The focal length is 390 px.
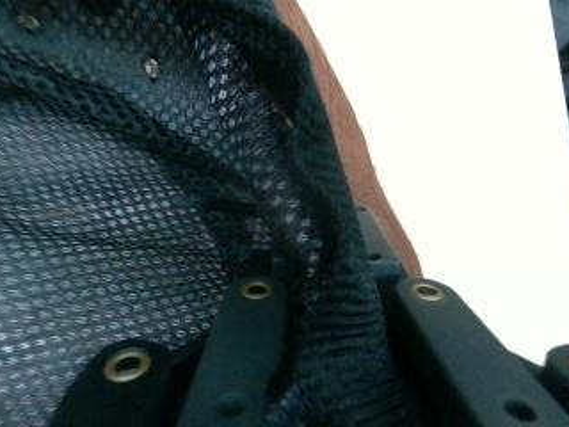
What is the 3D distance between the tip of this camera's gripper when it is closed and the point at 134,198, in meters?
0.06

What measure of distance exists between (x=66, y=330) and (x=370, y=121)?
14.3 centimetres

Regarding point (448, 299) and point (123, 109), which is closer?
point (448, 299)

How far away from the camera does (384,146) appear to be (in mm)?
174

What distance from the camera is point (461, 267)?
15.7cm

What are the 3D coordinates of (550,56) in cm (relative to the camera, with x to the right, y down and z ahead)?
(16.4, -9.7, 23.9)

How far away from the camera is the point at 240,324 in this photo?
0.07 metres

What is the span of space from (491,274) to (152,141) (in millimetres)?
144

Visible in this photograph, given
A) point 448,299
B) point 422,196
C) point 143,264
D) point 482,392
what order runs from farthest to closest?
point 422,196 > point 143,264 > point 448,299 > point 482,392

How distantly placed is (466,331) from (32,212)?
0.386ft

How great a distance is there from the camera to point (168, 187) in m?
0.13

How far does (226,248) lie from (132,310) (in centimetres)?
3.4

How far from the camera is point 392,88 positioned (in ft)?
0.62

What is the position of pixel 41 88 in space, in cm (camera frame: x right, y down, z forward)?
(-8.4, -4.3, 13.1)

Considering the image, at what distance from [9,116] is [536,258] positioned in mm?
212

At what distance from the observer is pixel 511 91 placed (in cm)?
21.4

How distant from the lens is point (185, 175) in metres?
0.14

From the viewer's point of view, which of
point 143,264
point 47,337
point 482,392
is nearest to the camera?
point 482,392

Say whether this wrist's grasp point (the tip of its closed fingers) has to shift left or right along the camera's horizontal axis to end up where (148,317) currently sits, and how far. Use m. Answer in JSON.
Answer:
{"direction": "left", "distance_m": 0.046}

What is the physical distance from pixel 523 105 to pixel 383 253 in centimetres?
18.0

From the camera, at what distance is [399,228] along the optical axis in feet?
0.51

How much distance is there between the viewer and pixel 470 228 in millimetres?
167

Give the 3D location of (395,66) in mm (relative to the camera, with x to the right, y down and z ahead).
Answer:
(57, -75, 197)

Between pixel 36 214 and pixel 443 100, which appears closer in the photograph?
pixel 36 214

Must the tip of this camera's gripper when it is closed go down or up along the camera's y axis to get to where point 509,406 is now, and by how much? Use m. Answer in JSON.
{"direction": "down", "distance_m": 0.018}

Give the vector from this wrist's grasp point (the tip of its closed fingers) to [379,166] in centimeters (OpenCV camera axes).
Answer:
(3.4, -2.7, 5.6)

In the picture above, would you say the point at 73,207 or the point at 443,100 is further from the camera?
the point at 443,100
